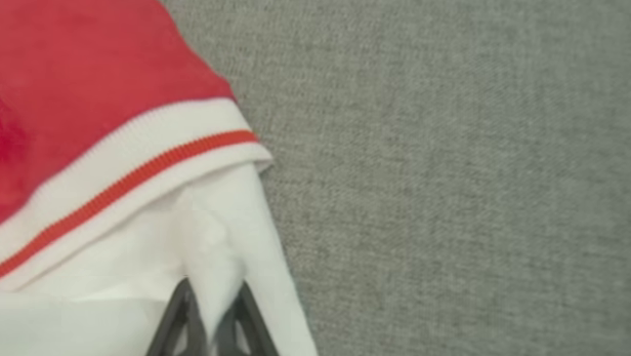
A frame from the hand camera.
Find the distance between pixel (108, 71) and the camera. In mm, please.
109
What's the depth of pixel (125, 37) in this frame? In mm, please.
115
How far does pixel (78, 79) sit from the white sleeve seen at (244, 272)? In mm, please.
59
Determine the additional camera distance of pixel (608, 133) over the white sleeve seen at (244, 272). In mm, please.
47
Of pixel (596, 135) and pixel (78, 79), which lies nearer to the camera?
pixel (78, 79)
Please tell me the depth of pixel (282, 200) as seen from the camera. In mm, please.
110
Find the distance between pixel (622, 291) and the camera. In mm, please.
110
